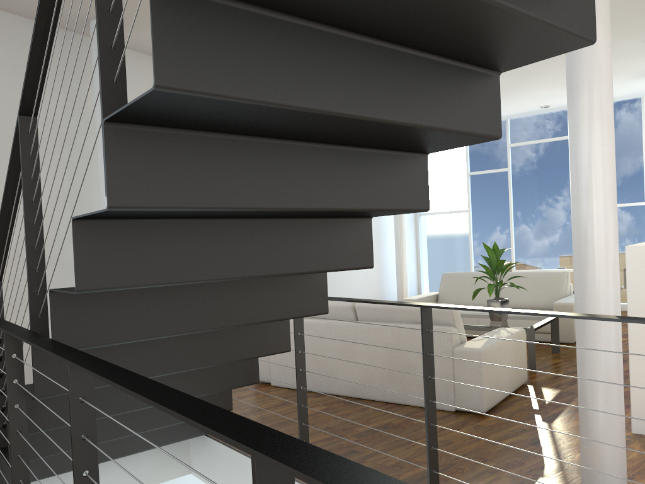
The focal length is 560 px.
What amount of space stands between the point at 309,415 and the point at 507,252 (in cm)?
496

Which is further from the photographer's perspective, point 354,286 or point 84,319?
point 354,286

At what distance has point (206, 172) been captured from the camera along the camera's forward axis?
118 cm

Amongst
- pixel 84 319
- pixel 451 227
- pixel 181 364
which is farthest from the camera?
pixel 451 227

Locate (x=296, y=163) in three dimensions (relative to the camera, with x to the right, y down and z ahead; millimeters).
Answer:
(-61, -221, 1326)

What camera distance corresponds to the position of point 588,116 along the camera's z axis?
6.30 feet

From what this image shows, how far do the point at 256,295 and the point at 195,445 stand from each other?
1.47 metres

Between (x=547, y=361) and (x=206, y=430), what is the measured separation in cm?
386

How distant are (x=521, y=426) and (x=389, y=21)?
2.20 metres

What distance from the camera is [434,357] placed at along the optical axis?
2.98 meters

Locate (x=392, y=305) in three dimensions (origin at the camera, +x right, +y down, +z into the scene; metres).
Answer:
(0.40, 0.28, 3.19)

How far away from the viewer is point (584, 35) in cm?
120

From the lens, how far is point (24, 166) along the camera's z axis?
1624 mm

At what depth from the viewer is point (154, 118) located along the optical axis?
104 cm

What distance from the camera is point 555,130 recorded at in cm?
682

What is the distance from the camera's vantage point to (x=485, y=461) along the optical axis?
2275mm

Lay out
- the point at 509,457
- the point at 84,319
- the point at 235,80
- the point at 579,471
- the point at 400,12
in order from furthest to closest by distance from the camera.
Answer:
the point at 509,457 > the point at 579,471 > the point at 84,319 > the point at 400,12 > the point at 235,80

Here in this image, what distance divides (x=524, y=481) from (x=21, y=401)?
5.72 ft

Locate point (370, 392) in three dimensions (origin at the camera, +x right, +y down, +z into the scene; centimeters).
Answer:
(28, 79, 323)

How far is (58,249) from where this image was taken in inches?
142

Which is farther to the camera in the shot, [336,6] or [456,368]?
[456,368]

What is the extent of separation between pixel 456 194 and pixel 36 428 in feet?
21.3

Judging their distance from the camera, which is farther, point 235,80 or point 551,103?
point 551,103
